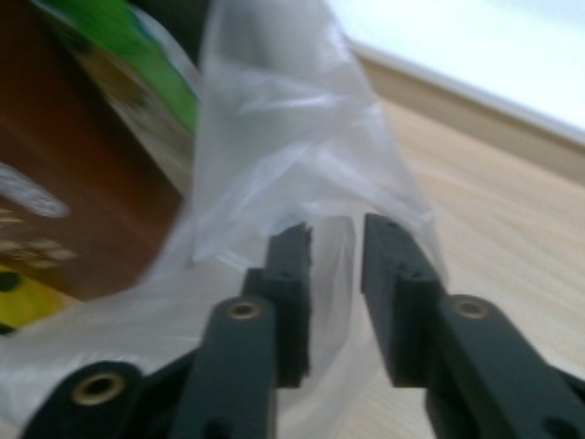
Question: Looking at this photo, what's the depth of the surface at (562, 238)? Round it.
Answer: 20cm

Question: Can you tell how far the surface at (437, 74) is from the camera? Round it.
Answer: 22cm

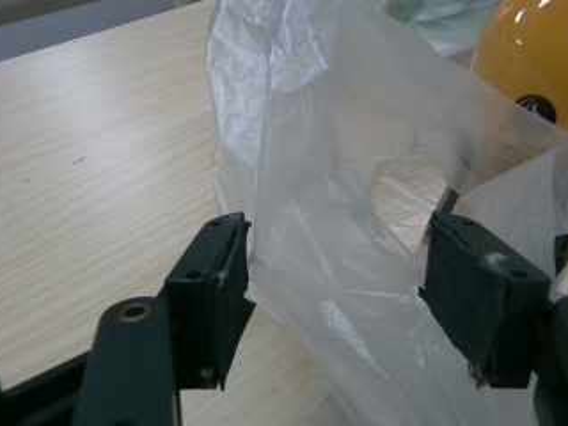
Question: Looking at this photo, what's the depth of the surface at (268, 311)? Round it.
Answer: 18cm

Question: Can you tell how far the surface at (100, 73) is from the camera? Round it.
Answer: 35cm

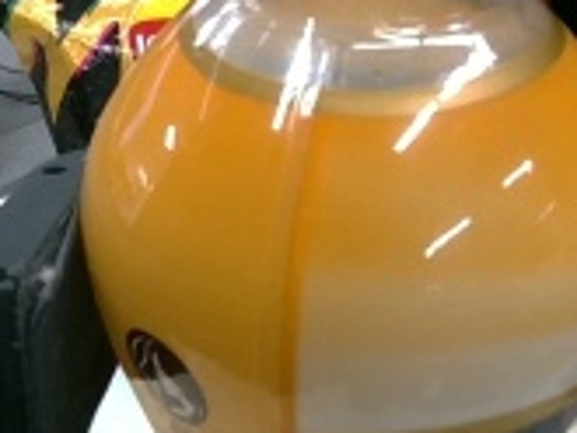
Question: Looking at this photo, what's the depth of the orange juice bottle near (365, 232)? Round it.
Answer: 5cm

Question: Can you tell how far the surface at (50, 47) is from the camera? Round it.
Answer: 33cm

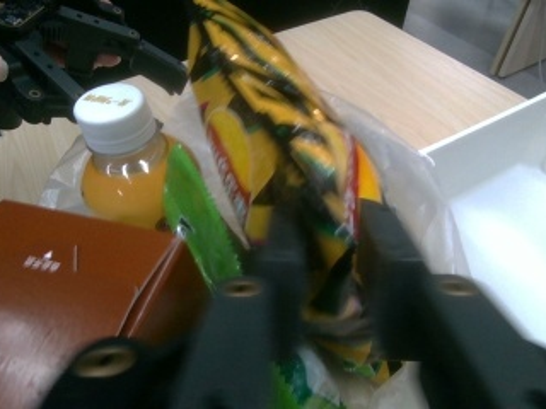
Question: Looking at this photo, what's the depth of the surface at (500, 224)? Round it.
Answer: 31cm

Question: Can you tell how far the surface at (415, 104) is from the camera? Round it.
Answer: 42cm

